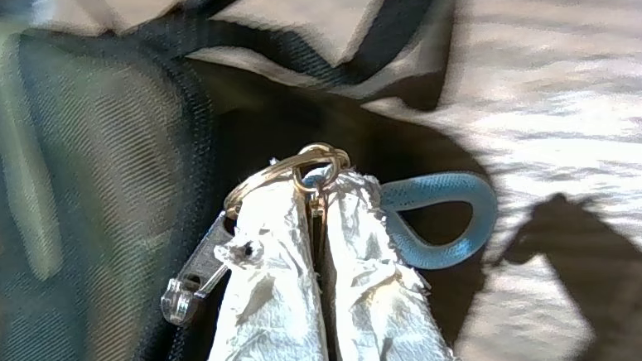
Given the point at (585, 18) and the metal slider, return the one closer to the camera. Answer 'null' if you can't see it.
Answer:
the metal slider
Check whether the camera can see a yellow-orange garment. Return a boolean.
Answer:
false
